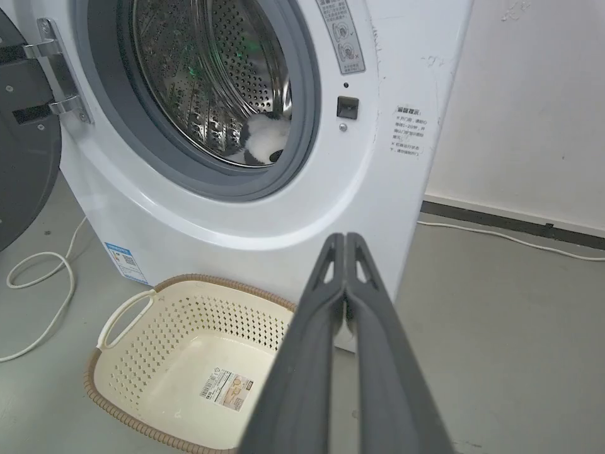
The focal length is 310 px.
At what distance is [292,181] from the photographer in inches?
16.30

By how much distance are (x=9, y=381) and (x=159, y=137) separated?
1.822ft

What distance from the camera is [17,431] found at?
54.4 cm

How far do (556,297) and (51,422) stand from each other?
1.07 meters

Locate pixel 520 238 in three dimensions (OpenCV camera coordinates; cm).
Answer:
(63.2, 3.2, 82.2)

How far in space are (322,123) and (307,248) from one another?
0.18 meters

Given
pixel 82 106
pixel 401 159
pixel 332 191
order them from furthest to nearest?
pixel 82 106 > pixel 332 191 > pixel 401 159

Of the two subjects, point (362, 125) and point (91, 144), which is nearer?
point (362, 125)

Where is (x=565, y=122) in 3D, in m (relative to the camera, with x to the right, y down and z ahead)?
(0.614, -0.246, 0.640)

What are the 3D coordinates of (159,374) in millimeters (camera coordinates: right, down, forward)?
(-264, 272, 593)

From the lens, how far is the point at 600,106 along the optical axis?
0.59 metres

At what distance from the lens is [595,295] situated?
0.67 metres

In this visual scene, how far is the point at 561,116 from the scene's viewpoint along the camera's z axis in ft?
2.09

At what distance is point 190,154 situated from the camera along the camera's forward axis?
1.773 feet

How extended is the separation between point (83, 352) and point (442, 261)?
0.84 meters

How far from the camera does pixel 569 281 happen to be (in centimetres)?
70.7

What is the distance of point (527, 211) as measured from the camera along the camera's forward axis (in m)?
0.80

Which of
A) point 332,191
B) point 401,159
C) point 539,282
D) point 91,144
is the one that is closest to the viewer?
point 401,159

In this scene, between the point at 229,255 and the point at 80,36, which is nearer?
the point at 80,36

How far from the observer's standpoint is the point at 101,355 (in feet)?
1.58

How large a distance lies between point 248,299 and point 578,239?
2.959 ft

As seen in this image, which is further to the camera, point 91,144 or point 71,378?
point 71,378

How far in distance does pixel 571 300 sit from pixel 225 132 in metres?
0.90
